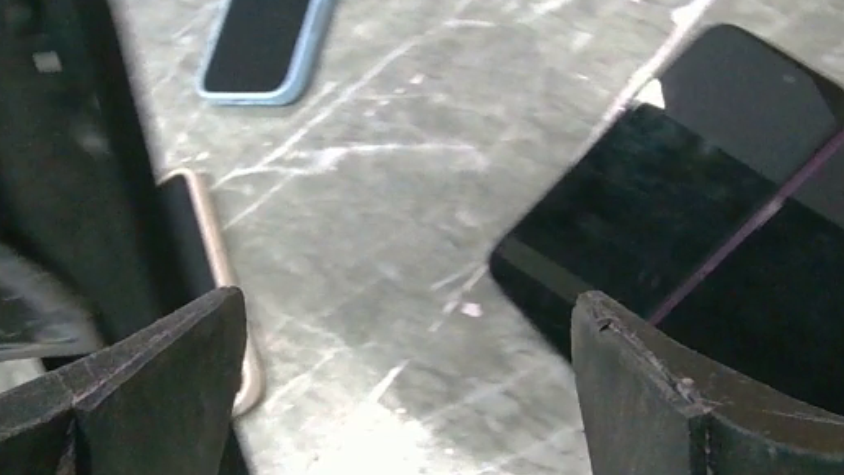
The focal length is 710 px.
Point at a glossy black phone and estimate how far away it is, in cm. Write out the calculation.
Position in the image: (689, 164)
Edges: (530, 323), (794, 58)
Size in pixels = √((794 - 530)² + (323 - 58)²) = 374 px
True size ≈ 14.9 cm
Depth = focal length × true size / size in pixels = 710 × 14.9 / 374 = 28.3 cm
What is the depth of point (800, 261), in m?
0.255
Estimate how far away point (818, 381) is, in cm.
24.0
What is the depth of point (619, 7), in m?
0.331
